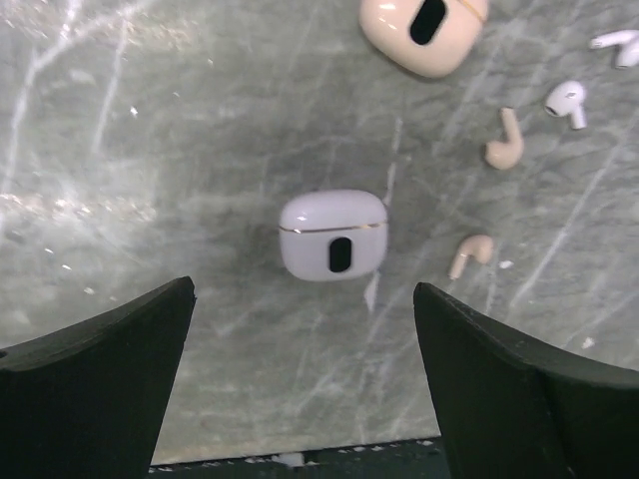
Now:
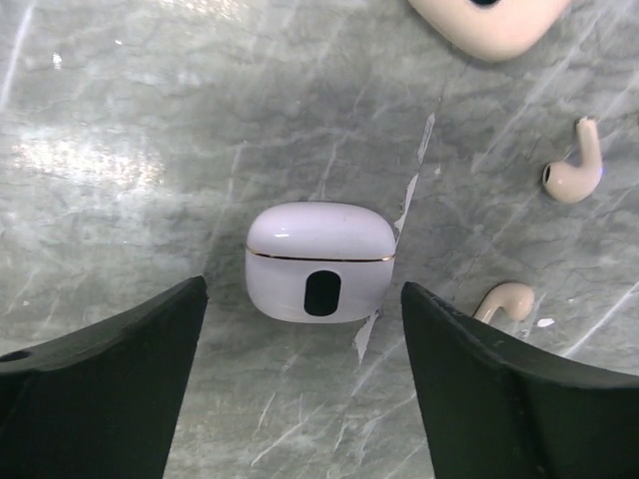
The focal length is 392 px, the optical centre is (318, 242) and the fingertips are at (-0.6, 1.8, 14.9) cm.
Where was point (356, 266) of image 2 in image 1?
[362, 232]
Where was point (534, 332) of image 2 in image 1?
[499, 273]
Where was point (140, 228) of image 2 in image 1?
[197, 227]
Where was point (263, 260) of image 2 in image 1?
[294, 236]
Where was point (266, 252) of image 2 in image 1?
[296, 229]
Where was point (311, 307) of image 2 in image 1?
[332, 266]
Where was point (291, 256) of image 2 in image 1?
[315, 229]
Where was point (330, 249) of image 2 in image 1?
[342, 222]
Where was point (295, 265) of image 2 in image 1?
[318, 235]
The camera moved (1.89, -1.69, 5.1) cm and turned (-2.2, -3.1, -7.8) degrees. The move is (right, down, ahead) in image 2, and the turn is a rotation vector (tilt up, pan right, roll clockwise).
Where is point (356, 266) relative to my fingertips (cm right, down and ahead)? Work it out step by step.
Same point in image 1: (362, 232)
Lens distortion: small
Without the rotation = (362, 232) rotated by (2.2, 3.1, 7.8) degrees = (386, 224)
Shift in y = 224 - 266 = -42 px
Pixels from centre = 224 - 242 = -18 px
Depth = (focal length * move down - pixels from centre * move ahead) / shift = (392 * (-1.69) - (-18) * 5.1) / (-42) = (-662.48 - (-91.8)) / (-42) = -570.68 / (-42) = 13.6 cm
Right of the camera = (x - centre x) * depth / focal length = (356 - 318) * 13.6 / 392 = 1.3 cm
Down from the camera = (y - centre y) * depth / focal length = (266 - 242) * 13.6 / 392 = 0.8 cm
From the fingertips = (right, down, depth) - fingertips = (1.3, 0.8, 13.6) - (-0.6, 1.8, 14.9) = (1.9, -1.0, -1.3) cm
Between the fingers? maybe
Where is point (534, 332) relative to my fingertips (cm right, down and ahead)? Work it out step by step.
Same point in image 1: (499, 273)
Lens distortion: small
Without the rotation = (499, 273) rotated by (2.2, 3.1, 7.8) degrees = (520, 285)
Shift in y = 285 - 332 = -47 px
Pixels from centre = 285 - 242 = 43 px
Depth = (focal length * move down - pixels from centre * move ahead) / shift = (392 * (-1.69) - 43 * 5.1) / (-47) = (-662.48 - 219.3) / (-47) = -881.78 / (-47) = 18.8 cm
Right of the camera = (x - centre x) * depth / focal length = (534 - 318) * 18.8 / 392 = 10.4 cm
Down from the camera = (y - centre y) * depth / focal length = (332 - 242) * 18.8 / 392 = 4.3 cm
From the fingertips = (right, down, depth) - fingertips = (10.4, 4.3, 18.8) - (-0.6, 1.8, 14.9) = (11.0, 2.5, 3.9) cm
Between the fingers? no
